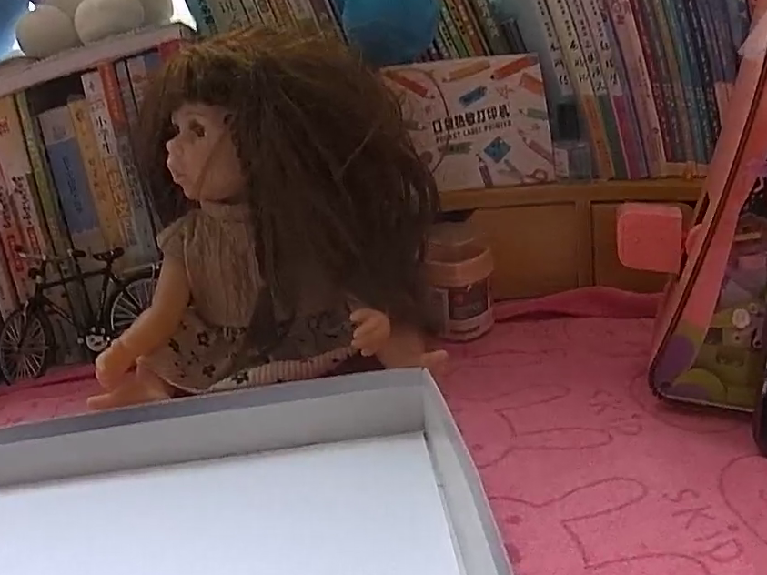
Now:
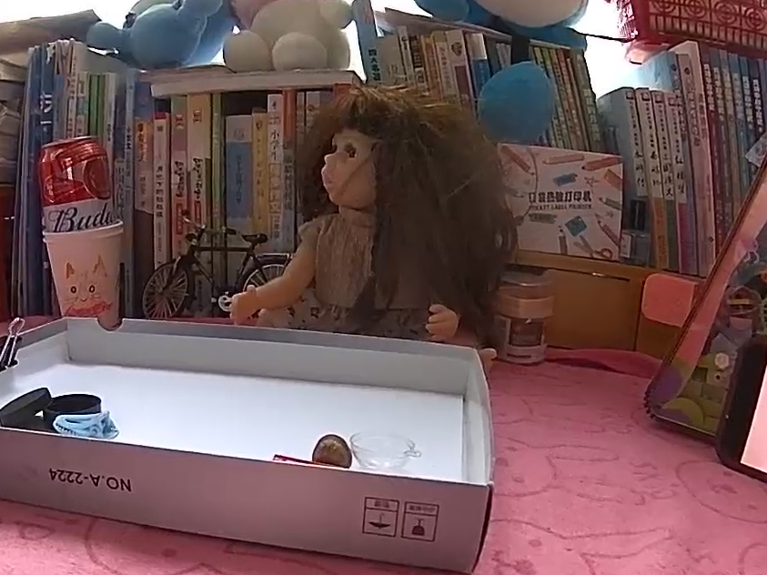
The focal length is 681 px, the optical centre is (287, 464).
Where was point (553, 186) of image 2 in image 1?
[460, 107]
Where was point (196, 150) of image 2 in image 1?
[13, 167]
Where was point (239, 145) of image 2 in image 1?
[62, 145]
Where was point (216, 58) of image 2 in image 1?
[12, 49]
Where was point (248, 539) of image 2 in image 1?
out of view
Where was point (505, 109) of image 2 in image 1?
[380, 24]
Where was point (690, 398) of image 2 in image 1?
[704, 367]
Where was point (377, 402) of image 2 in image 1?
[317, 479]
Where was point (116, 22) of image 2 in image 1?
out of view
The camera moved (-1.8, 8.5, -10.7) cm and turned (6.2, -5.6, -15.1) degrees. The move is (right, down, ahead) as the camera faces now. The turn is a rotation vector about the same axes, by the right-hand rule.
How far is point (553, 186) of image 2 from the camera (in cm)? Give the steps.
Match in image 1: (460, 107)
Lens distortion: too large to triangulate
Estimated depth ≈ 52.8 cm
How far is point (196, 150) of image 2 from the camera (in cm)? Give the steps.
Match in image 1: (13, 167)
Lens distortion: too large to triangulate
Estimated depth ≈ 61.9 cm
